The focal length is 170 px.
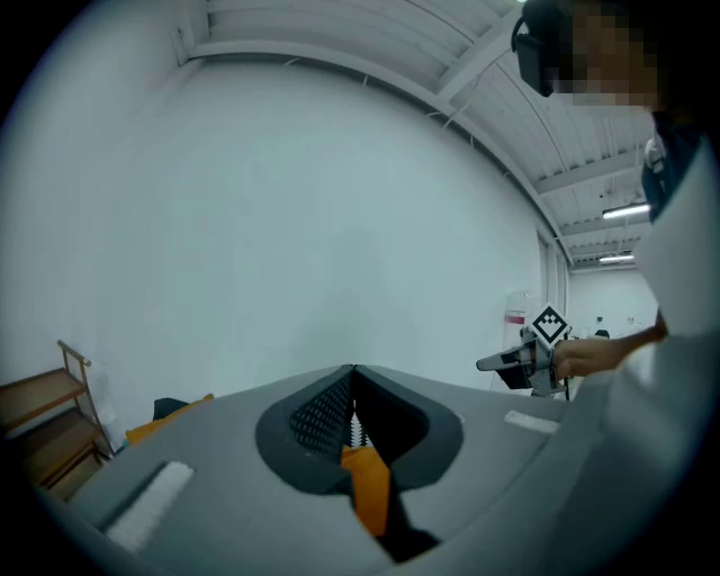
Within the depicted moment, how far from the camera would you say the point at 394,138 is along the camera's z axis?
859mm

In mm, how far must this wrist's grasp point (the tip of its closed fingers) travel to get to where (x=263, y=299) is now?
594

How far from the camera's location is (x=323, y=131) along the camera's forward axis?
69.8cm

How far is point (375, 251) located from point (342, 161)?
48.7 centimetres

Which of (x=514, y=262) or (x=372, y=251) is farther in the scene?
(x=514, y=262)

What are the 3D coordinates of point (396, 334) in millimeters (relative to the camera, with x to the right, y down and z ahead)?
(171, 223, 769)

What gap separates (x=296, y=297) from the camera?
623 mm

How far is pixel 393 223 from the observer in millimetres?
801

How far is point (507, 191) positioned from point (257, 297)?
2.474 meters

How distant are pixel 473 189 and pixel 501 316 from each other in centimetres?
104.9

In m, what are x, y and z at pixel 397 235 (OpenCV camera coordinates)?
(0.185, -0.254, 0.805)

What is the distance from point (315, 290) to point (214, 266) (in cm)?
40.2

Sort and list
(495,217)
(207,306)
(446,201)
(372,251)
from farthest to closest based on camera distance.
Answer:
(495,217)
(446,201)
(372,251)
(207,306)

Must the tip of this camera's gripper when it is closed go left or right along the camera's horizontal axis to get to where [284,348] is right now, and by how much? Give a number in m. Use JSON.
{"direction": "left", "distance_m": 0.296}

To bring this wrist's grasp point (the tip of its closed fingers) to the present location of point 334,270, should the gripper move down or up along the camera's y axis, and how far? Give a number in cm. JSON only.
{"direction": "up", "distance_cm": 12.1}

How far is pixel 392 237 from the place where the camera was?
2.597 feet

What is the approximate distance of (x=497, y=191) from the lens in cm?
128.8

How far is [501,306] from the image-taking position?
1.135 meters

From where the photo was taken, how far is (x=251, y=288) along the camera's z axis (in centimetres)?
56.5

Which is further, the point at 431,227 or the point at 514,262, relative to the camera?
the point at 514,262

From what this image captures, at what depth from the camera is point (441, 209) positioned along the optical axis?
3.083 ft

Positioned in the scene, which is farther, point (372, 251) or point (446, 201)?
point (446, 201)

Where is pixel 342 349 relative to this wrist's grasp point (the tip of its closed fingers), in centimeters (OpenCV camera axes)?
(-8.0, 20.4, 56.5)

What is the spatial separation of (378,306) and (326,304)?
228 millimetres

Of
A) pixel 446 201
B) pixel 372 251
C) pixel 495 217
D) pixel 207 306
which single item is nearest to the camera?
pixel 207 306

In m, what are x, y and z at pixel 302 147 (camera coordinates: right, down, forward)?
(-0.276, -0.667, 0.654)

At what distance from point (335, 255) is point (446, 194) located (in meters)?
0.874
